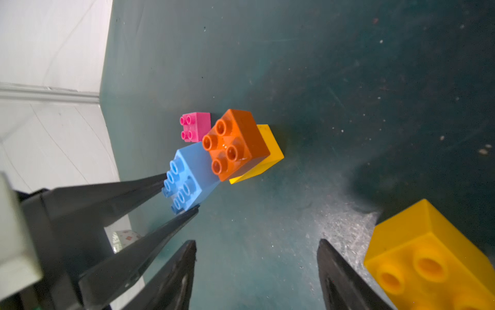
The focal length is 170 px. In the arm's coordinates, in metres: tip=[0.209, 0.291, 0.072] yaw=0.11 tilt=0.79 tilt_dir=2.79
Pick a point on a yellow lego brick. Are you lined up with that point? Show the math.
Yellow lego brick: pixel (430, 269)
Spot straight below the gripper: (304, 210)
Offset right in the picture ≈ 0.069 m
Offset up in the picture ≈ 0.014 m (measured in the arm's xy plane; from this camera angle, the point appears below the landing spot)
Picture right, in the arm's axes = (cos(yaw), sin(yaw)) = (cos(0.11), sin(0.11)) = (0.994, 0.110)
Picture up, in the arm's axes = (-sin(yaw), cos(yaw)) = (-0.110, 0.994)
Move = offset right * picture right + offset up * picture up = 0.069 * (0.994, 0.110) + 0.014 * (-0.110, 0.994) = (0.067, 0.022) m
Target = tip + move = (0.209, 0.291) + (0.067, 0.022) = (0.276, 0.313) m
Distance to move = sqrt(0.067^2 + 0.022^2) = 0.071 m
Lined up (within 0.02 m)? 0.071 >= 0.02, so no
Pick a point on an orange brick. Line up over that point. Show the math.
Orange brick: pixel (234, 143)
Spot straight below the gripper: (304, 210)
Offset right in the picture ≈ -0.018 m
Offset up in the picture ≈ 0.054 m
Picture right, in the arm's axes = (cos(yaw), sin(yaw)) = (cos(0.11), sin(0.11)) = (0.994, 0.110)
Picture up, in the arm's axes = (-sin(yaw), cos(yaw)) = (-0.110, 0.994)
Move = offset right * picture right + offset up * picture up = -0.018 * (0.994, 0.110) + 0.054 * (-0.110, 0.994) = (-0.024, 0.052) m
Target = tip + move = (0.209, 0.291) + (-0.024, 0.052) = (0.185, 0.343) m
Distance to move = sqrt((-0.024)^2 + 0.052^2) = 0.057 m
Already lined up (within 0.02 m)? 0.057 >= 0.02, so no
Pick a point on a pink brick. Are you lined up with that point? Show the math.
Pink brick: pixel (196, 122)
Spot straight below the gripper: (304, 210)
Offset right in the picture ≈ -0.122 m
Offset up in the picture ≈ 0.068 m
Picture right, in the arm's axes = (cos(yaw), sin(yaw)) = (cos(0.11), sin(0.11)) = (0.994, 0.110)
Picture up, in the arm's axes = (-sin(yaw), cos(yaw)) = (-0.110, 0.994)
Move = offset right * picture right + offset up * picture up = -0.122 * (0.994, 0.110) + 0.068 * (-0.110, 0.994) = (-0.129, 0.054) m
Target = tip + move = (0.209, 0.291) + (-0.129, 0.054) = (0.080, 0.345) m
Distance to move = sqrt((-0.129)^2 + 0.054^2) = 0.140 m
Lined up (within 0.02 m)? 0.140 >= 0.02, so no
